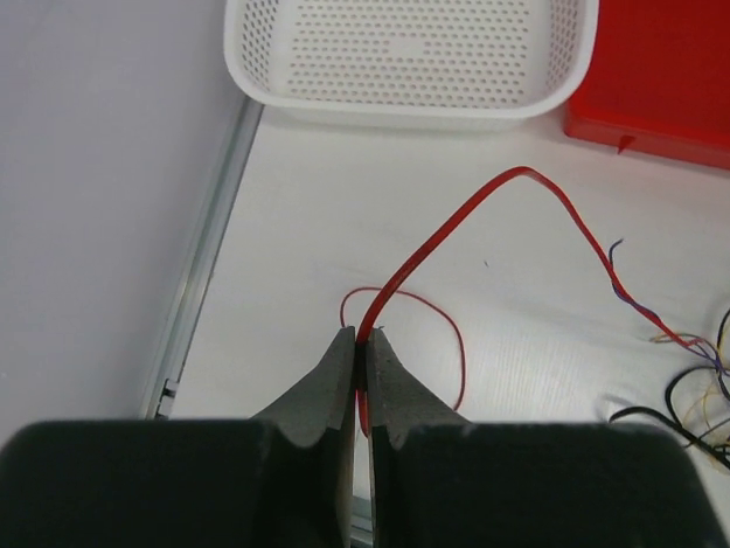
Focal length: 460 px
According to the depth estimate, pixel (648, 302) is 47.4cm from the camera.
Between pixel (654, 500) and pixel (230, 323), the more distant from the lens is pixel (230, 323).
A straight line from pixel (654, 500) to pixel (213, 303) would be 53.7cm long.
